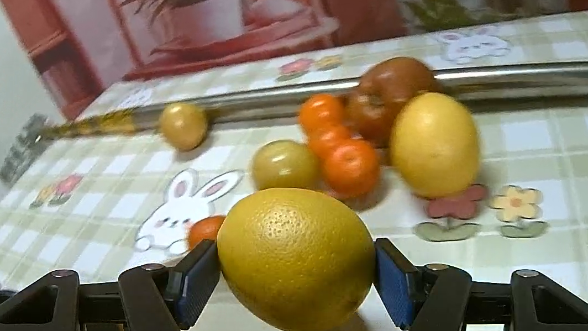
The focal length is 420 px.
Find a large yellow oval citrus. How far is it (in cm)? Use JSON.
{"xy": [297, 258], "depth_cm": 11.8}
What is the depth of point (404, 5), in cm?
62.8
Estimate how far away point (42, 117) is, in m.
0.673
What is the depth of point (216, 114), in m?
0.408
